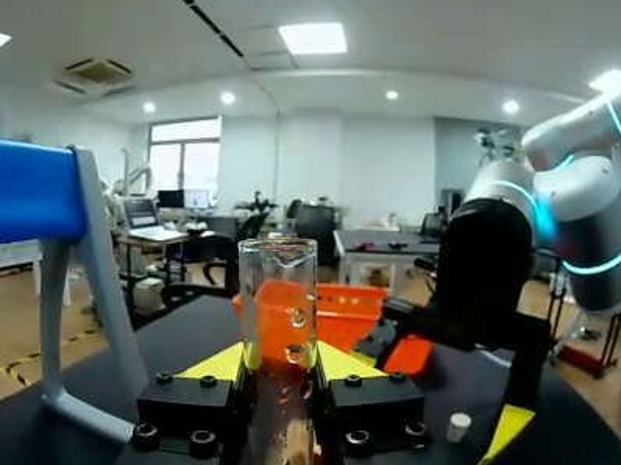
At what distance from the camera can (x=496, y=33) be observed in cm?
231.6

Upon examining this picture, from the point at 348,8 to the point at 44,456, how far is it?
119.70 inches

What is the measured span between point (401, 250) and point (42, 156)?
1.782 m

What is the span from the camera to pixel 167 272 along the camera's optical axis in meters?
2.483

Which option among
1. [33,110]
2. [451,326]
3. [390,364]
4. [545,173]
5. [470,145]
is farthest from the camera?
[470,145]

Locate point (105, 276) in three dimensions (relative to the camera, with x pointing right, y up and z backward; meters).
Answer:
(-0.154, -0.035, -0.215)

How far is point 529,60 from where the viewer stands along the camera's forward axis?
2639mm

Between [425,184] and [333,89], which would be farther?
[425,184]

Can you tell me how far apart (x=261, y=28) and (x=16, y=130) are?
138.48 inches

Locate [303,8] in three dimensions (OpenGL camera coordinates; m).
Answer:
(-0.017, 1.879, -2.334)

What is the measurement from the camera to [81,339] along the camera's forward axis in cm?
181.7

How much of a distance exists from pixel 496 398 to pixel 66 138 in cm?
558.2

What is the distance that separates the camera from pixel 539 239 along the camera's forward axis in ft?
1.012

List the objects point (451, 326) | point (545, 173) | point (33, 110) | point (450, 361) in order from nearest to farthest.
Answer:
point (451, 326) → point (545, 173) → point (450, 361) → point (33, 110)

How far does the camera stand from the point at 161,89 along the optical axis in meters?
3.864

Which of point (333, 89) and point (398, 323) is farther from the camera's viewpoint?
point (333, 89)

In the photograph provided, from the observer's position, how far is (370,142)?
5186 mm

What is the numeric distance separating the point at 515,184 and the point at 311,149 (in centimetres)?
513.9

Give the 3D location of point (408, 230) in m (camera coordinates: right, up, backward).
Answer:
(1.429, 0.027, -4.718)

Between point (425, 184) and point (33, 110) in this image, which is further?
point (425, 184)

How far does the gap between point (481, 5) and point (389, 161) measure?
10.820 ft

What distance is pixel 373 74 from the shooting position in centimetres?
358.0

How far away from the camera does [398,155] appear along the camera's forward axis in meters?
5.156
